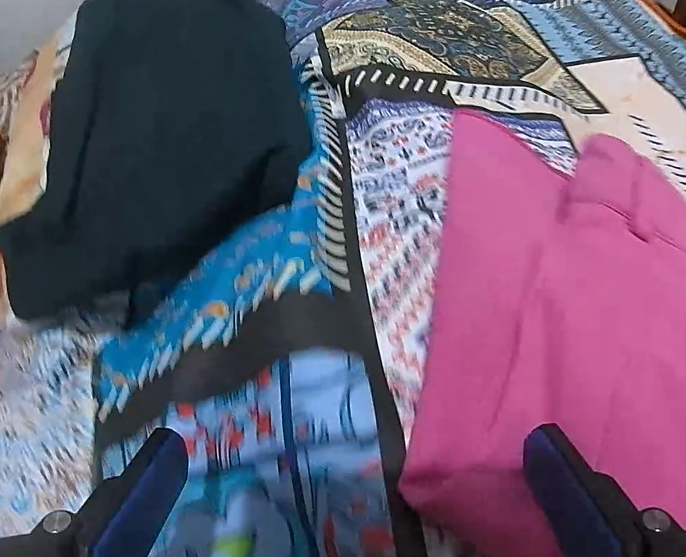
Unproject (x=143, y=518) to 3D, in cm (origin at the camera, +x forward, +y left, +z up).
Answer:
(7.4, 4.4, -5.1)

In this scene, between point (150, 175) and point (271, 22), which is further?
point (271, 22)

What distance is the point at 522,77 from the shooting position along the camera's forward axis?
27.3 centimetres

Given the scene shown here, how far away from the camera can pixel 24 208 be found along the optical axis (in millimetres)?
325

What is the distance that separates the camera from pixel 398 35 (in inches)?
10.88

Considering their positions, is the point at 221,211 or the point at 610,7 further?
the point at 610,7

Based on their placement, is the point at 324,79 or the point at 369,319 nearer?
the point at 369,319

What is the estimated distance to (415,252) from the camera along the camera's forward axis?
15.9 cm

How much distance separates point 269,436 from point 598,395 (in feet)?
0.331

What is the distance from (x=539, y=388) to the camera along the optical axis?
11.3cm

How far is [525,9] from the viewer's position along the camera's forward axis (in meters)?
0.379

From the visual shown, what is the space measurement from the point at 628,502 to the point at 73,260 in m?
0.303

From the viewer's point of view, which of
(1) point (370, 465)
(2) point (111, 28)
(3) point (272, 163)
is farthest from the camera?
(2) point (111, 28)

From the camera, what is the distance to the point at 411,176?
0.676 feet

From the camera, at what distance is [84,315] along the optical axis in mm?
278

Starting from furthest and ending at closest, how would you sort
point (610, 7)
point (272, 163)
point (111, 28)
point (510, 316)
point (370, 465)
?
1. point (610, 7)
2. point (111, 28)
3. point (272, 163)
4. point (510, 316)
5. point (370, 465)

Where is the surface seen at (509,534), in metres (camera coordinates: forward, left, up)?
(0.087, -0.042, -0.064)

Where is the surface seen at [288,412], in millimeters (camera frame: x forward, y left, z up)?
(120, 16, -39)

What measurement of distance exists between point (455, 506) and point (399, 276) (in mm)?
84

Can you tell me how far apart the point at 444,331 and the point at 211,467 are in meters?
0.091

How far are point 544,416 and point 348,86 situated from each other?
221 millimetres

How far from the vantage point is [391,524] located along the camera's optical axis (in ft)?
0.304

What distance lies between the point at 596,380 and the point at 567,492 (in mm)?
47
